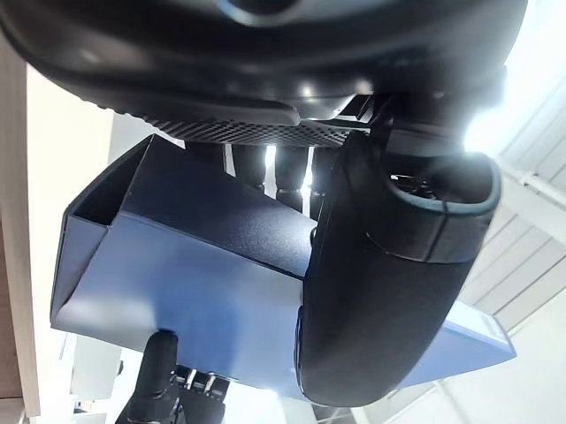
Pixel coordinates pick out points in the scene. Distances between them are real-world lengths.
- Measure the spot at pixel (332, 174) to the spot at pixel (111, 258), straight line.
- I'd say 9.0 cm.
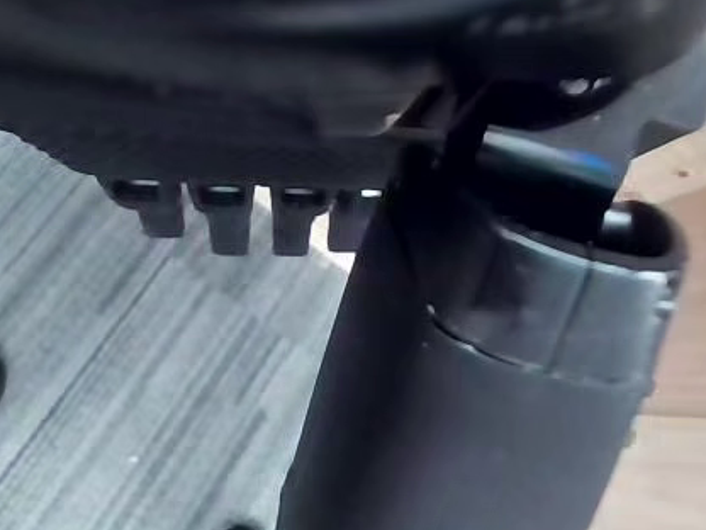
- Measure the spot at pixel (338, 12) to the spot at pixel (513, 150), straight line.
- I'd say 2.1 cm.
